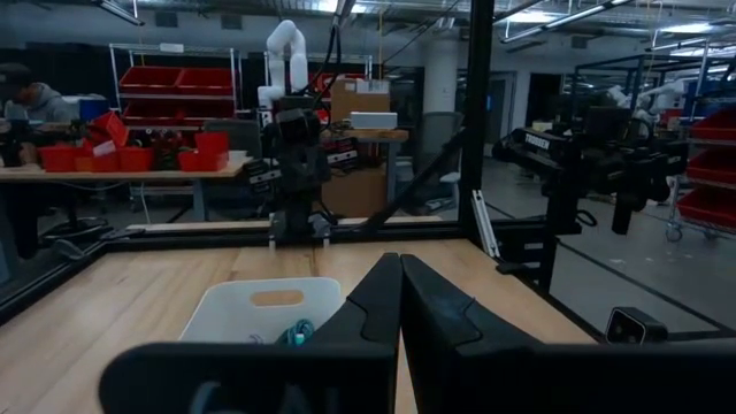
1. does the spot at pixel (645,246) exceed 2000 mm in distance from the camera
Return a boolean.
True
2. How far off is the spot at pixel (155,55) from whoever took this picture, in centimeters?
The camera is 445.4 cm from the spot at pixel (155,55).
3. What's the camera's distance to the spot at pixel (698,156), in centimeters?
The depth is 310.5 cm.
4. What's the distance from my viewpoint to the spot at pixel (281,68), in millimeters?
I'd estimate 2302 mm.
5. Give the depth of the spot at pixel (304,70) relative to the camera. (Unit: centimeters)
Around 226.5 cm.
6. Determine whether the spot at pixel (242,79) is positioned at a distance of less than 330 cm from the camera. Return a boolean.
False
